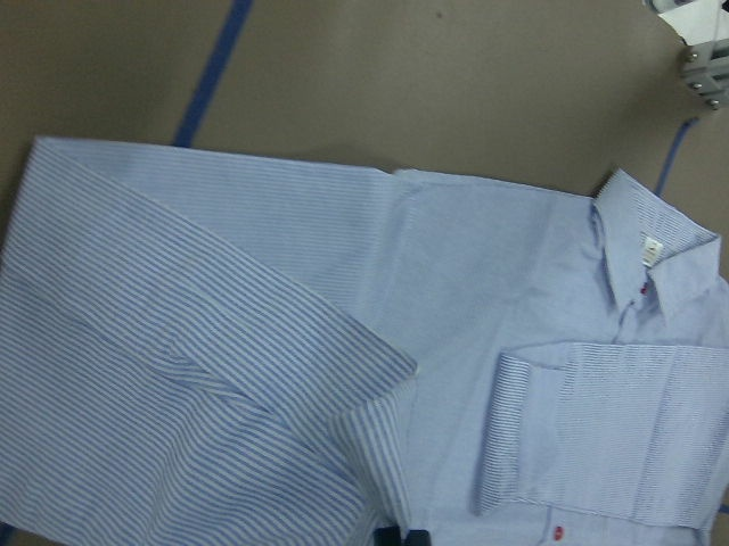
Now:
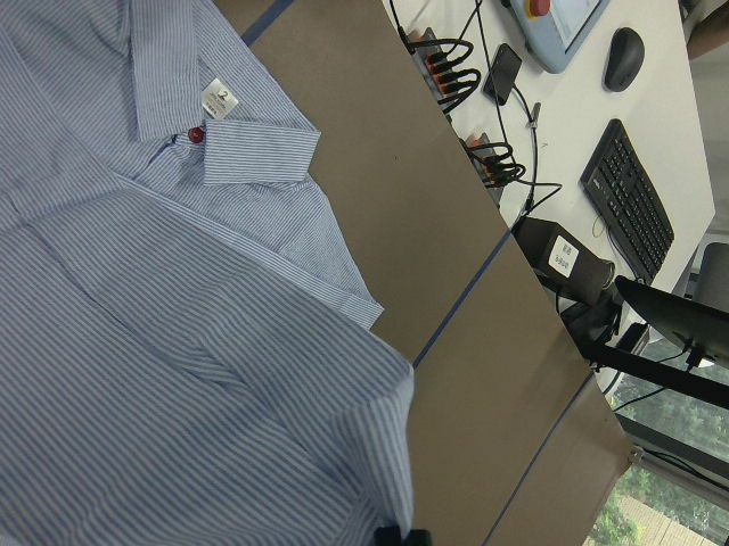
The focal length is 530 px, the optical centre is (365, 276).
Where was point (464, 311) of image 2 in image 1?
out of view
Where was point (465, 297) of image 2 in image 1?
out of view
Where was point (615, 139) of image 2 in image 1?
out of view
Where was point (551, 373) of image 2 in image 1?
out of view
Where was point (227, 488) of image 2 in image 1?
out of view
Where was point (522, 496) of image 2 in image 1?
out of view
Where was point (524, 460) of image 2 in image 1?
out of view
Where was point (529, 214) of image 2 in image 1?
out of view
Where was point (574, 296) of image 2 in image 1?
out of view
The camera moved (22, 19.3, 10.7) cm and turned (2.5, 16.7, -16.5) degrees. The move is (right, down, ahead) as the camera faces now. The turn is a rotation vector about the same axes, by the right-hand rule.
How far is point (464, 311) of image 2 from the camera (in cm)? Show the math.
In image 1: out of view, so can't triangulate
Depth ~ 68.9 cm
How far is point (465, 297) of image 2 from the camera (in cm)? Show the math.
In image 1: out of view, so can't triangulate
Depth ~ 68.5 cm
